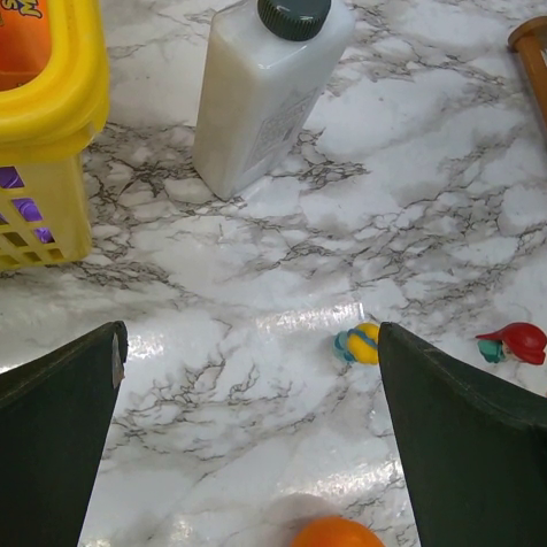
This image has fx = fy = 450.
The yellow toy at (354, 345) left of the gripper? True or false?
False
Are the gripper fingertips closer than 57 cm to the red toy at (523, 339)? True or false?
True
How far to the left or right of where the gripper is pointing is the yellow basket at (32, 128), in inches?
2.1 in left
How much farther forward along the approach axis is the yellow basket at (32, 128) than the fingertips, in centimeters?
2.0 cm
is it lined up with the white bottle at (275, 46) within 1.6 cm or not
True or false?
False
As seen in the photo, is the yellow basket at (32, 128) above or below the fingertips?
Above
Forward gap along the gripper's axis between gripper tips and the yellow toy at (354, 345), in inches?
3.6 in
